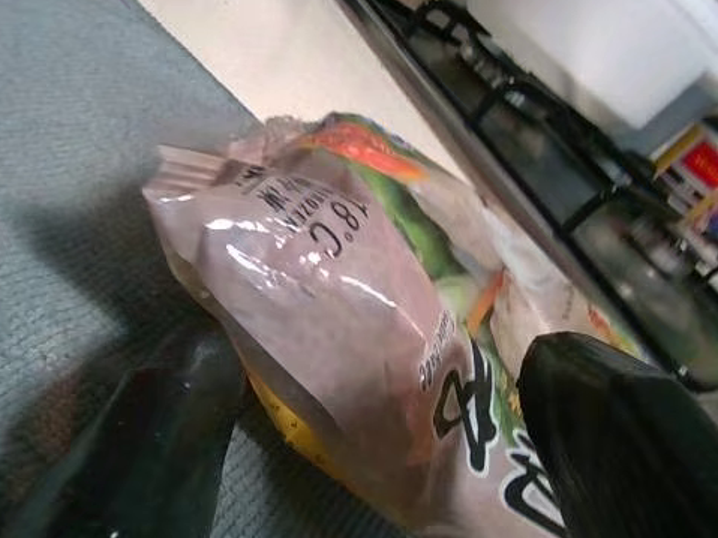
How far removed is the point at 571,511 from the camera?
8.5cm

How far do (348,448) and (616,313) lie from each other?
22.1cm

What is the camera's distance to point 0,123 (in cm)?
12.0

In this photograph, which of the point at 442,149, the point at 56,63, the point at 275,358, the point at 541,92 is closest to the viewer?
the point at 275,358

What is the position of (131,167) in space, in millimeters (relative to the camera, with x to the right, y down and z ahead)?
(-52, -23, 137)

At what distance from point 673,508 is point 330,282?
5.7 cm

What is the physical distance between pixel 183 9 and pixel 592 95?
0.286 metres

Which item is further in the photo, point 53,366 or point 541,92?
point 541,92

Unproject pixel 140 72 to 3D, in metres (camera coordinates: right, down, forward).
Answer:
(-0.063, -0.057, 0.174)

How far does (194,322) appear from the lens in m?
0.094

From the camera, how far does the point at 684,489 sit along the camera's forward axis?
62mm

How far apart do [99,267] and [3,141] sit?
34mm

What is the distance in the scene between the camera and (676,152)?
2.084 feet

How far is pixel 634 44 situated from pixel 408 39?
146 mm

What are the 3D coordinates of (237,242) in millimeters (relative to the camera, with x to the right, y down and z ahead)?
(-19, -4, 95)

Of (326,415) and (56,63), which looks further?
(56,63)

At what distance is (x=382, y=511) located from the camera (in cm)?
10.4

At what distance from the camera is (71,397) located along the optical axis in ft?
0.292

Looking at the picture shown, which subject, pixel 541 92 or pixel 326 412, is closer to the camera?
pixel 326 412

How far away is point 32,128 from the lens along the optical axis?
0.125 metres

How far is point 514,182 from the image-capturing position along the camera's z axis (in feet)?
1.112

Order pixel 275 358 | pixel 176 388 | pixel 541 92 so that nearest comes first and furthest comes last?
pixel 176 388, pixel 275 358, pixel 541 92
